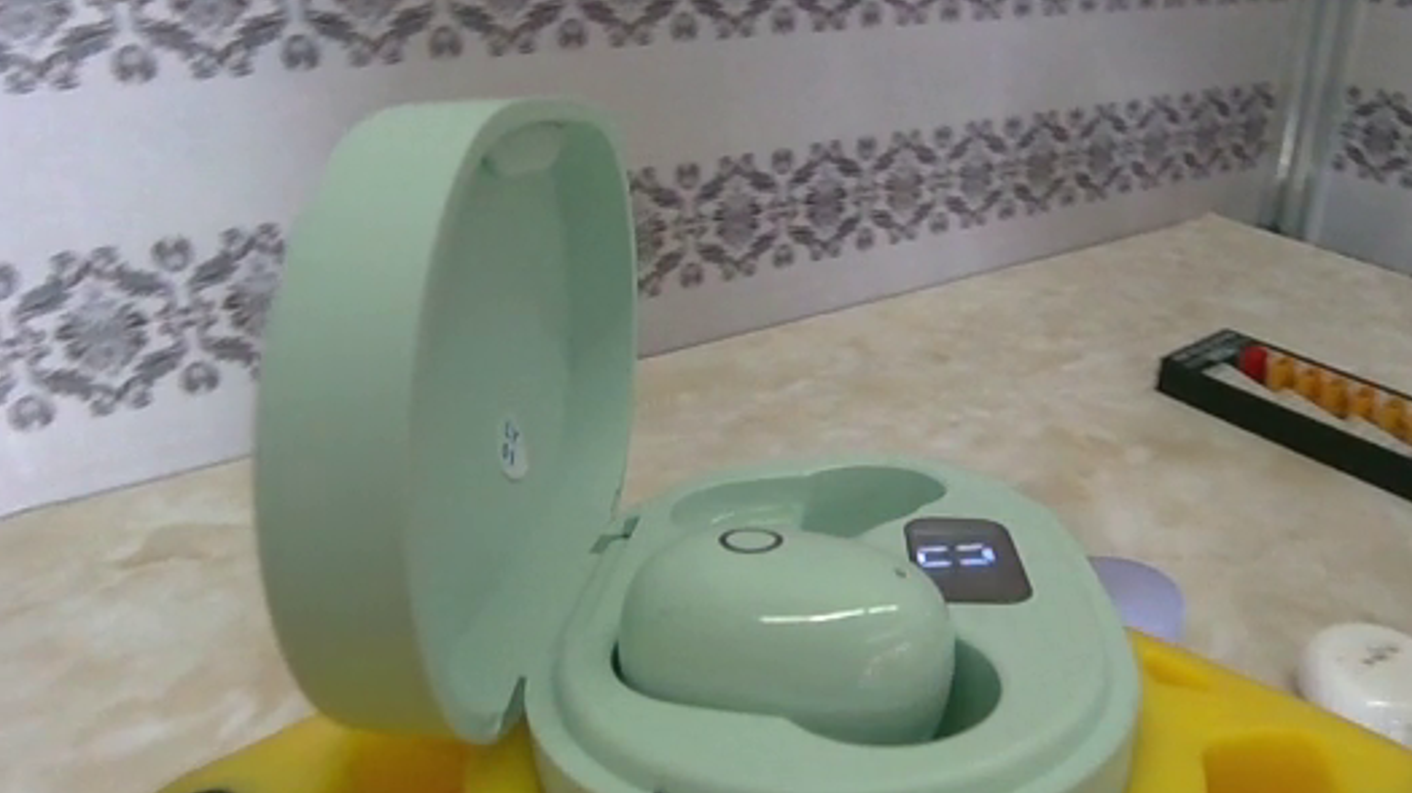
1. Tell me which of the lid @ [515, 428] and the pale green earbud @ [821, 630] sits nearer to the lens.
pale green earbud
